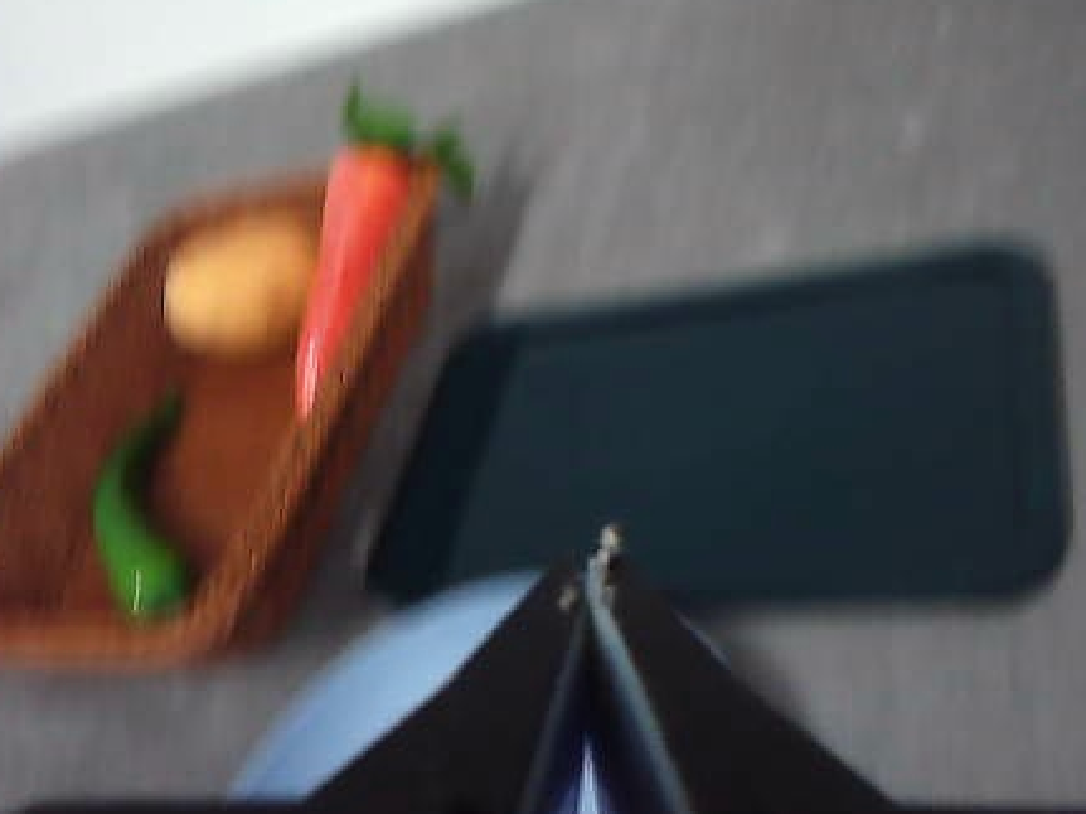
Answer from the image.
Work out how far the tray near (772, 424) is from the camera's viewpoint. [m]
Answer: That's 0.431 metres.
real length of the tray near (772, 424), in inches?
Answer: Best guess, 10.6 inches.
